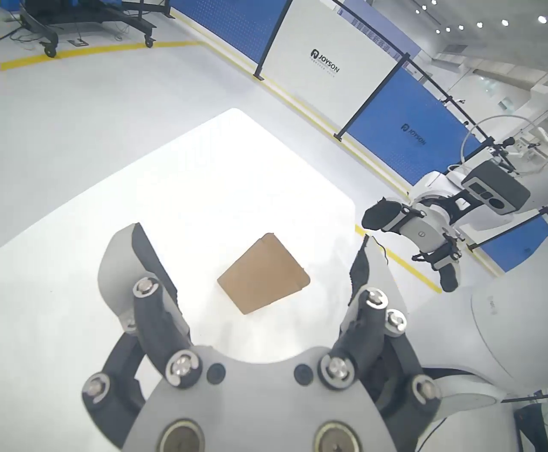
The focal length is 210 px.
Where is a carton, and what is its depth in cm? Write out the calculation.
Location: (262, 274)
Edge pixels: (242, 255), (279, 299)
Span in pixels = √((279 - 242)² + (299 - 255)²) = 57 px
Actual span ≈ 7.9 cm
Distance = focal length · actual span / span in pixels = 210 · 7.9 / 57 = 29.1 cm
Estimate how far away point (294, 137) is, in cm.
229.2
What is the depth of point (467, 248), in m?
3.151
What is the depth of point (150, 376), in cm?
25.1
